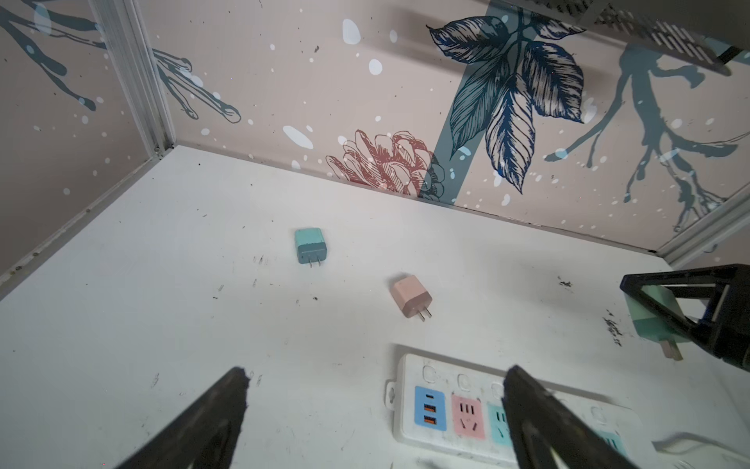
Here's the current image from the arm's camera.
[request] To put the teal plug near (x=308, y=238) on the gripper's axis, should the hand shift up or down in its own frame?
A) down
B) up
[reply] A
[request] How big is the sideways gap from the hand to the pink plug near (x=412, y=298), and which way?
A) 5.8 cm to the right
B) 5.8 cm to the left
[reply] A
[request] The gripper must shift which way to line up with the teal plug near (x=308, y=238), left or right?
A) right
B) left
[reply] B
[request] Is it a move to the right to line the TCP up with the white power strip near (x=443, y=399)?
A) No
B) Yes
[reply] B
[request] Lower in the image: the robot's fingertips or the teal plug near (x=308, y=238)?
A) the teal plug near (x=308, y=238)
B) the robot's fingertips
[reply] B
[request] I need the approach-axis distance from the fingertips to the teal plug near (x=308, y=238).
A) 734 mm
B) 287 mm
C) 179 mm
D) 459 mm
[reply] B
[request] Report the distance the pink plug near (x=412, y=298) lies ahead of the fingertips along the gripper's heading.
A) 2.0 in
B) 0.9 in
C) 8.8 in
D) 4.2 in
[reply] C
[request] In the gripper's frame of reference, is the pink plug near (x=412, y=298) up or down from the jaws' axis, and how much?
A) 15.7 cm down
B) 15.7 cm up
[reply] A
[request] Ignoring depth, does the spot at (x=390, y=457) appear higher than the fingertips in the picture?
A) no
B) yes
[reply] A
